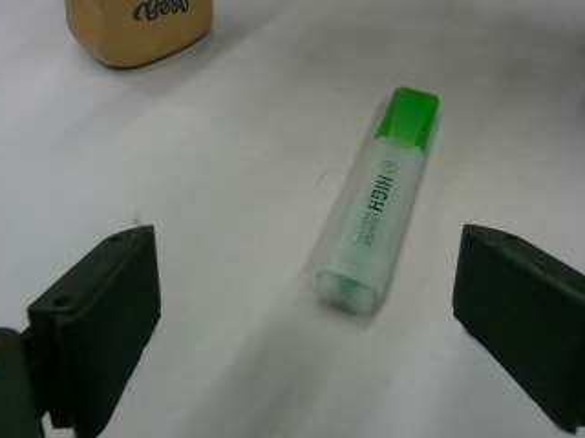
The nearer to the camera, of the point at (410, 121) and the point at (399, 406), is the point at (399, 406).
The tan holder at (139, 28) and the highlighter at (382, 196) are 0.154 meters apart.
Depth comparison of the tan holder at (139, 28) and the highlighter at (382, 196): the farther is the tan holder.
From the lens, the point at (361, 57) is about 0.238 meters away.
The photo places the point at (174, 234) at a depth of 0.166 meters.
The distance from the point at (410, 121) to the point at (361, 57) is 0.074 meters.
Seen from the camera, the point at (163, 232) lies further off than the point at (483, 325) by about 0.077 meters.
